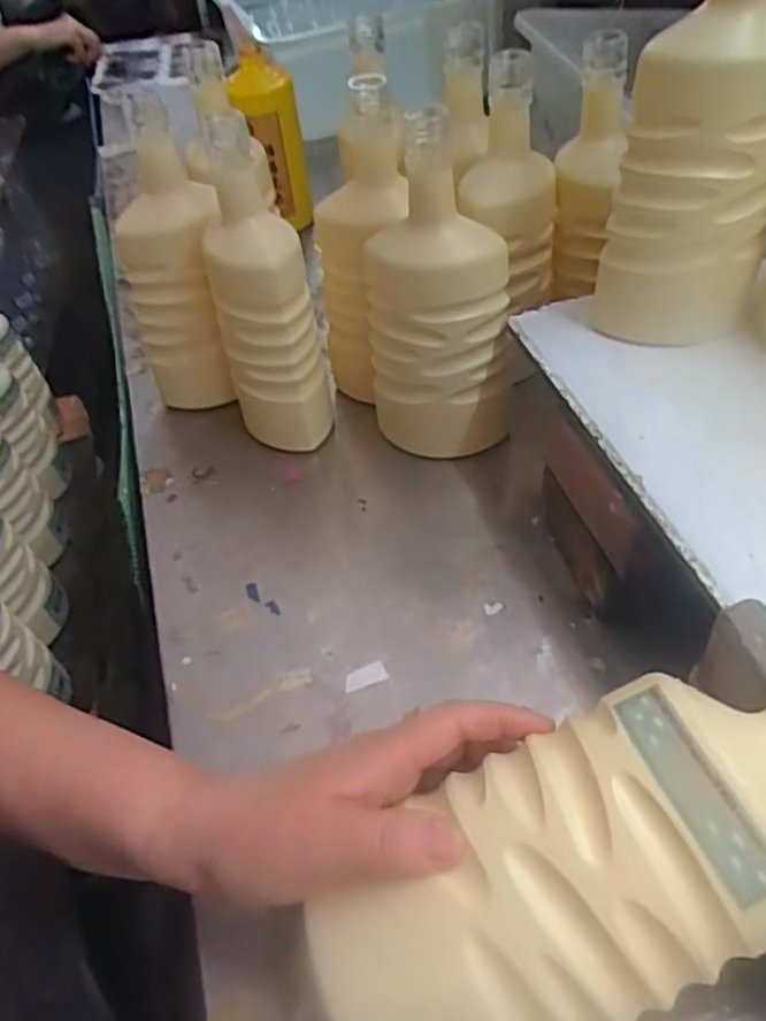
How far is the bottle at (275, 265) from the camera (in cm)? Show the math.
Endpoints: (223, 113), (294, 453)
Real size ≈ 25.1 cm
Size in pixels = sqrt((294 - 223)^2 + (453 - 113)^2) = 347 px
Focal length ≈ 770 px
Distance from the camera = focal length * real size / size in pixels = 770 * 25.1 / 347 = 55.7 cm
